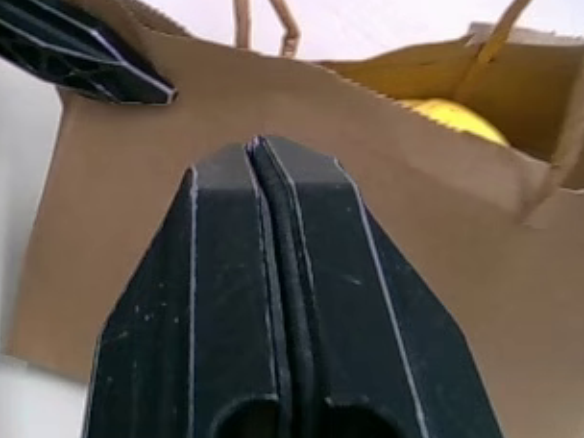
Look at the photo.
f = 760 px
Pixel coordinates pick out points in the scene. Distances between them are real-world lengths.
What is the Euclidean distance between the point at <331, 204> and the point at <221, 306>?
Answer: approx 0.7 inches
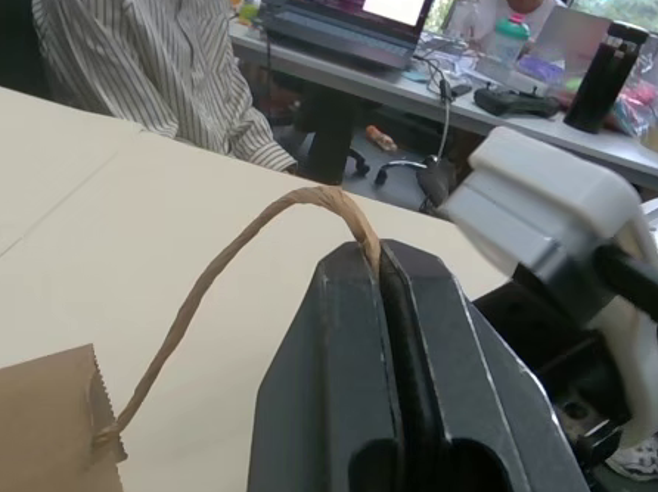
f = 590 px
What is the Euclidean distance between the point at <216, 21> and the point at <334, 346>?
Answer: approx 38.5 inches
